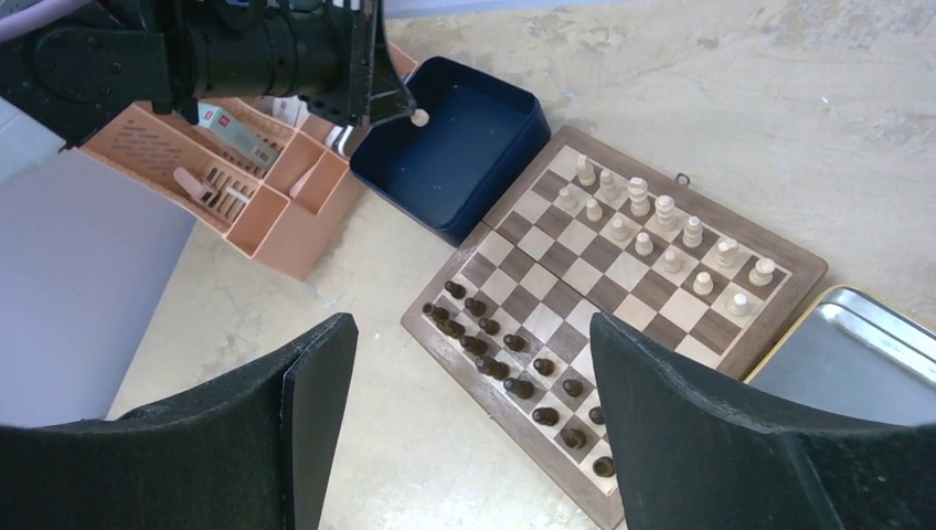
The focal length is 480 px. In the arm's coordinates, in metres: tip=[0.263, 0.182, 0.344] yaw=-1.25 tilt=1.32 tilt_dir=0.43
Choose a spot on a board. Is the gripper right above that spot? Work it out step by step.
Board: pixel (541, 264)
Spot straight below the gripper: (618, 424)
Gap right in the image ≈ -0.056 m
Gap up in the image ≈ 0.156 m
Image right, in the arm's axes = (cos(yaw), sin(yaw)) = (cos(-1.25), sin(-1.25)) = (0.315, -0.949)
Image up, in the arm's axes = (-sin(yaw), cos(yaw)) = (0.949, 0.315)
Move = gap right · image right + gap up · image up = -0.056 · (0.315, -0.949) + 0.156 · (0.949, 0.315) = (0.130, 0.102) m
New position = tip + move = (0.263, 0.182) + (0.130, 0.102) = (0.393, 0.284) m
Length of the move = √(0.130² + 0.102²) = 0.165 m
Lined up (within 0.02 m)? 0.165 ≥ 0.02, so no
